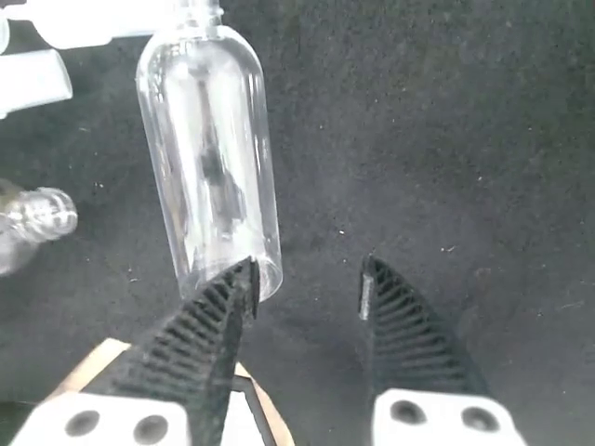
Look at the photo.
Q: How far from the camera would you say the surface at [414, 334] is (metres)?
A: approximately 0.098 meters
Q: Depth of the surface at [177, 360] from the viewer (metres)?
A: approximately 0.092 meters
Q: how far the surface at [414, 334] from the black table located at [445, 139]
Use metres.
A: approximately 0.098 meters
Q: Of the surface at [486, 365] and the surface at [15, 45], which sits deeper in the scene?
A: the surface at [486, 365]
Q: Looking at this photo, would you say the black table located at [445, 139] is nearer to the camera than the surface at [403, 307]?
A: no
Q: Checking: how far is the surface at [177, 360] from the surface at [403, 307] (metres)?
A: approximately 0.056 meters
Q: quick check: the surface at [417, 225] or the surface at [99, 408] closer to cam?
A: the surface at [99, 408]
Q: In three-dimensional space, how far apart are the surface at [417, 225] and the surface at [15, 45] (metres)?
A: approximately 0.174 meters
